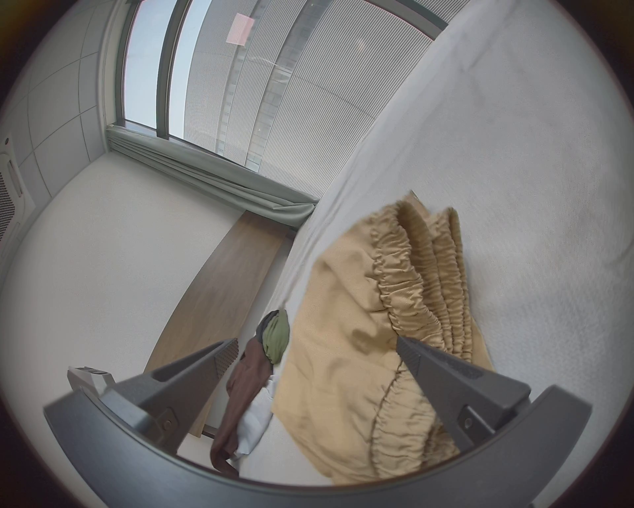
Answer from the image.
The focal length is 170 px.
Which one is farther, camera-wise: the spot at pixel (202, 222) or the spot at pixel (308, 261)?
spot at pixel (202, 222)
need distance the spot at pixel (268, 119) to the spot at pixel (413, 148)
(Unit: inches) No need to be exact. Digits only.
44
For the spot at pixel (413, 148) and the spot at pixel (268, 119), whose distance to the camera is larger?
spot at pixel (268, 119)
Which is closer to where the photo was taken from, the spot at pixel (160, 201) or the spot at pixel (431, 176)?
spot at pixel (431, 176)
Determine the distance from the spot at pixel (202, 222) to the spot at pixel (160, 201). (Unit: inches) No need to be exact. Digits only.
18
